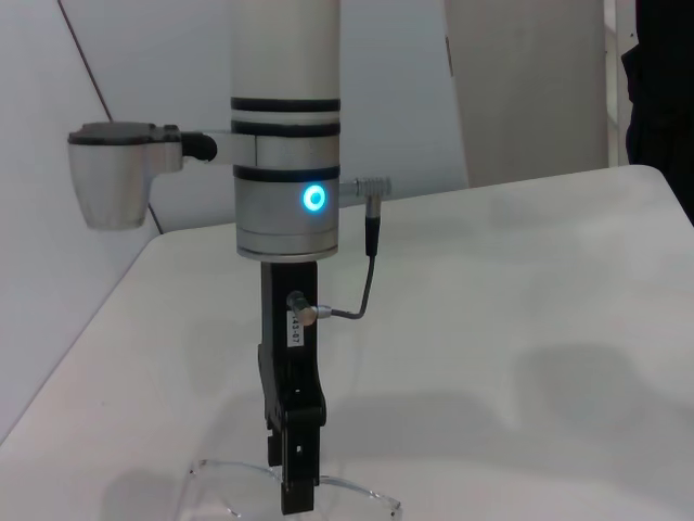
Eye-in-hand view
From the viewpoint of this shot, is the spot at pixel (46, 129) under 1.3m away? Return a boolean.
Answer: True
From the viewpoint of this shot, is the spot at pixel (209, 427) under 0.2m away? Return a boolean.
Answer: False
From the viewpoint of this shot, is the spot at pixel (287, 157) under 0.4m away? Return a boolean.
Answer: True
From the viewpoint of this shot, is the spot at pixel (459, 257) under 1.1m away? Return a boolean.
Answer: True
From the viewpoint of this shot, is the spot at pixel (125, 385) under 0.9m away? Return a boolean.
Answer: True
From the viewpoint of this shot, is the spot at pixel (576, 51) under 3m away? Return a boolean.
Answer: True
